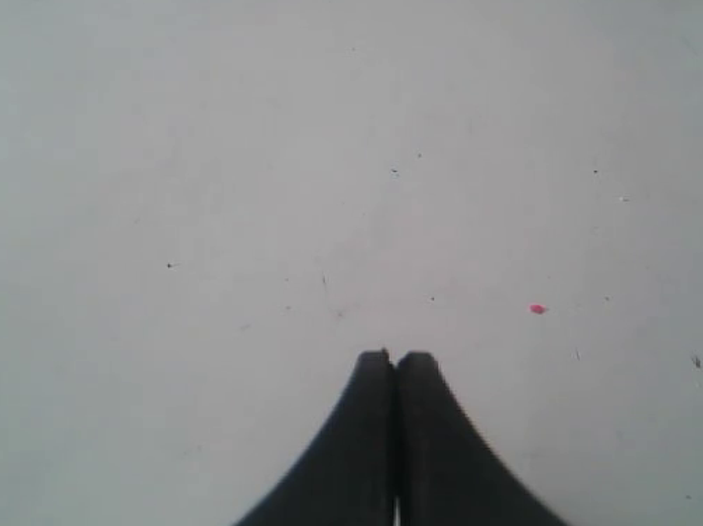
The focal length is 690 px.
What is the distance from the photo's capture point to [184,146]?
0.331m

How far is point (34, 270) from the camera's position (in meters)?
0.287

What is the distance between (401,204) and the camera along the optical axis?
0.297 metres

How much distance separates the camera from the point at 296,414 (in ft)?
0.780

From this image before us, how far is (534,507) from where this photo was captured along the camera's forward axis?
0.243 feet

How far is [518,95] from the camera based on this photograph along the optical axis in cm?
34.0

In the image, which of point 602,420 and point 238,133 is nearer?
point 602,420

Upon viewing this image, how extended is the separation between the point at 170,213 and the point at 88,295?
49 millimetres

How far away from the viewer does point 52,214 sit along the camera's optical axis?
0.307 m

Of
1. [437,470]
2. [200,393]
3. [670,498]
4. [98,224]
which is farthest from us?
[98,224]

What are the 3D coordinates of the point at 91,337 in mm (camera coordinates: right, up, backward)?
(-96, -27, -264)

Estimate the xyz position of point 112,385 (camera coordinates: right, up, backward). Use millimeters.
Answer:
(-83, -42, -250)

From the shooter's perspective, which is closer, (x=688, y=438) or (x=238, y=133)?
(x=688, y=438)

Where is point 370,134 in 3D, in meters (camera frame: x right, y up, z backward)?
(0.009, 0.062, -0.328)

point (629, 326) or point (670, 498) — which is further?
point (629, 326)

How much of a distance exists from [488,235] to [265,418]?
0.378ft

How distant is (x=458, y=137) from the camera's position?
1.057ft

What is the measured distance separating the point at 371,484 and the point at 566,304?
0.644 ft

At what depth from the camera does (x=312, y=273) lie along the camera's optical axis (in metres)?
0.275

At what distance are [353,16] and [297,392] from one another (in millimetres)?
244

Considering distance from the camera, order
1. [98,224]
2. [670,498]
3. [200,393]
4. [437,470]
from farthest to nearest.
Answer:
1. [98,224]
2. [200,393]
3. [670,498]
4. [437,470]

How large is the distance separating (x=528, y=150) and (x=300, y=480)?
261 millimetres

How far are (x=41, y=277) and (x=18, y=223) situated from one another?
0.036 meters
